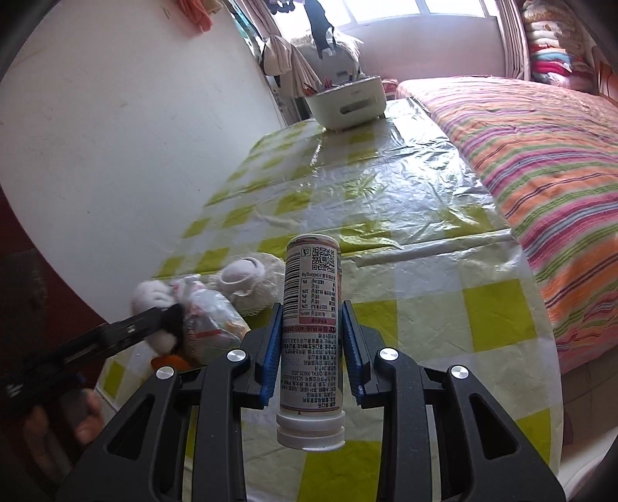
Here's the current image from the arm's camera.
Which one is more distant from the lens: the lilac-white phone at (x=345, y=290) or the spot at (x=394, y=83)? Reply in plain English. I can't tell, because I don't see any lilac-white phone.
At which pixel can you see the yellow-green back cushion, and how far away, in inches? I can't tell, because I don't see any yellow-green back cushion.
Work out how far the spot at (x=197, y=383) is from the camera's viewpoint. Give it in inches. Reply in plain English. Looks like 2.7 in.
